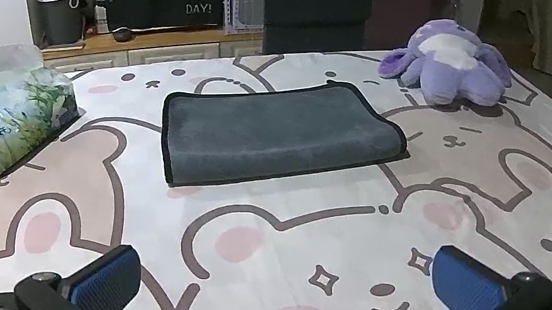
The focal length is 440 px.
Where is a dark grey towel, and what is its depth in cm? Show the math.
Location: (276, 132)
Edges: (160, 141), (396, 123)
Span in the image = sqrt((396 - 160)^2 + (141 - 123)^2) = 237 px
Real span ≈ 30.0 cm
Depth = focal length * real span / span in the image = 440 * 30.0 / 237 = 55.7 cm
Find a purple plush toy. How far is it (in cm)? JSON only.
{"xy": [451, 64], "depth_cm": 67.2}
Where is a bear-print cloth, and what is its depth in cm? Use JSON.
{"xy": [229, 248], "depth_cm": 42.1}
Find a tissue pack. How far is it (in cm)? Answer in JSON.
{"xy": [15, 120], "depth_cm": 47.9}
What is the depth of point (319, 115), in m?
0.62
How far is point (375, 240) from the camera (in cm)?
43.8
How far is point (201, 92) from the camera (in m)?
0.68
